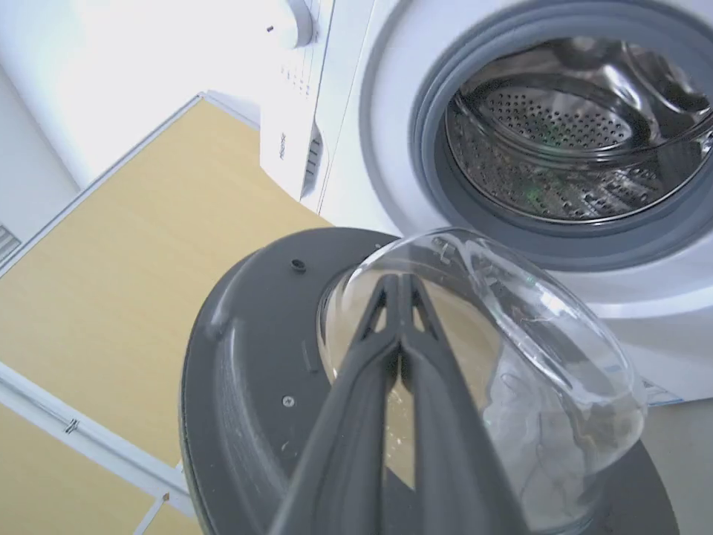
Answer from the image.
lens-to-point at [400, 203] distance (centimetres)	54.2
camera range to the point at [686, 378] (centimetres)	50.9
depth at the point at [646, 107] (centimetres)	58.8
